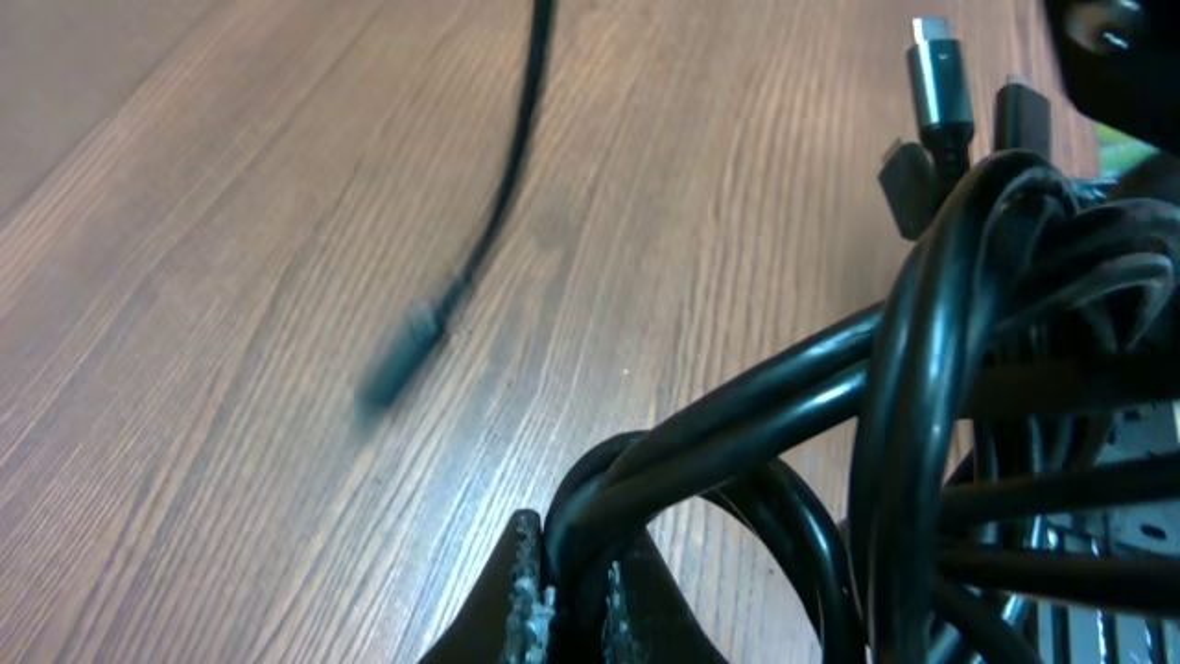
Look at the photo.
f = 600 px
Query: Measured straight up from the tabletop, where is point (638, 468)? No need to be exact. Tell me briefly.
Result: Its height is 263 millimetres.
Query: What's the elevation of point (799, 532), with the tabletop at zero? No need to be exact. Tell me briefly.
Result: Its height is 252 millimetres.
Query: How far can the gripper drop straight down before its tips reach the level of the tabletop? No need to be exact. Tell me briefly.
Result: The tips are 245 millimetres up.
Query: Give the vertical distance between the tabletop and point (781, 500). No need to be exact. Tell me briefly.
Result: Its height is 253 millimetres.
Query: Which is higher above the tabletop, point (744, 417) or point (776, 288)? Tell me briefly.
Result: Point (744, 417) is higher.
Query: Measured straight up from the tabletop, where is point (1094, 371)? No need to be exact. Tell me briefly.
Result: Its height is 259 millimetres.
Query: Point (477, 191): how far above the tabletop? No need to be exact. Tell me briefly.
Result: Its height is 0 millimetres.
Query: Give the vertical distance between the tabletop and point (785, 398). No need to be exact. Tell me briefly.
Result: Its height is 274 millimetres.
